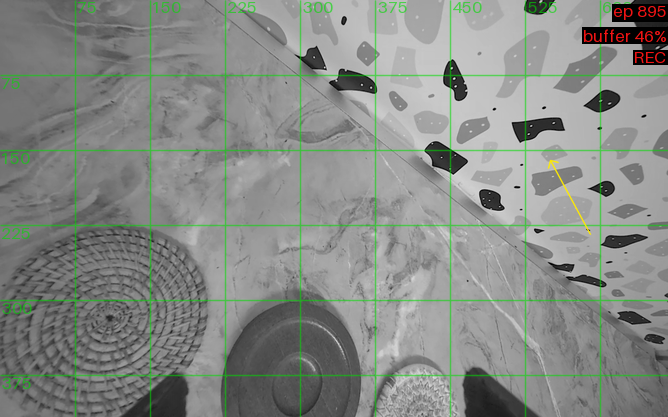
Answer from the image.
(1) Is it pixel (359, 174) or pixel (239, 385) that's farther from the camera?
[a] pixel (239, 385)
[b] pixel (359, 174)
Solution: [b] pixel (359, 174)
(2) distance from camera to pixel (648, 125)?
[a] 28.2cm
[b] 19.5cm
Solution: [a] 28.2cm
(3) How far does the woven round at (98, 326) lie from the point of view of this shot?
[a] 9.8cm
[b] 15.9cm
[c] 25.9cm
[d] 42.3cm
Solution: [b] 15.9cm
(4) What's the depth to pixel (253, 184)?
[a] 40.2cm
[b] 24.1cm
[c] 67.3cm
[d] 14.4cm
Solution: [b] 24.1cm
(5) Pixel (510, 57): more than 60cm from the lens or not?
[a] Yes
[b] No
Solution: [b] No
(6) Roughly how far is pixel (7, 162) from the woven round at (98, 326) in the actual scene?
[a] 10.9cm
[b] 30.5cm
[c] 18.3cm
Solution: [a] 10.9cm
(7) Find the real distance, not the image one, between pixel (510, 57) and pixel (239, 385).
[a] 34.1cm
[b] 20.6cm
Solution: [a] 34.1cm
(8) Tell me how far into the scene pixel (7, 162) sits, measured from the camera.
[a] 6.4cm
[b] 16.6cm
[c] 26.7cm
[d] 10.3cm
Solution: [b] 16.6cm
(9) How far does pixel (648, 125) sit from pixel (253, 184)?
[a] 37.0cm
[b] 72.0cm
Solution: [a] 37.0cm
